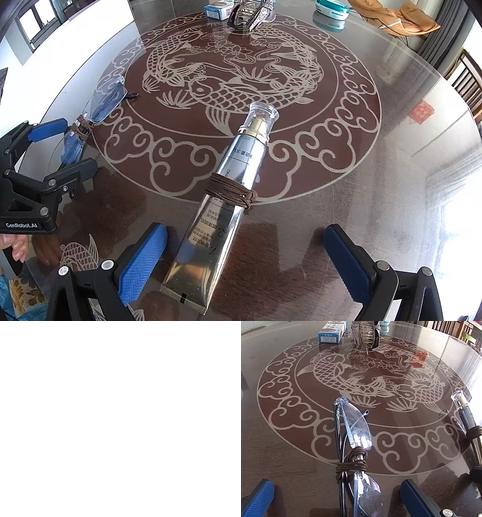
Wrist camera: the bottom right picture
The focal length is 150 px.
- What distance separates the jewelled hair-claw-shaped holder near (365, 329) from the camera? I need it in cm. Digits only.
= 23.8
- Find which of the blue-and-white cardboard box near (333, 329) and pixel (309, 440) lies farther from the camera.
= blue-and-white cardboard box near (333, 329)
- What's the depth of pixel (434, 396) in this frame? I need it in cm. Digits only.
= 19.8
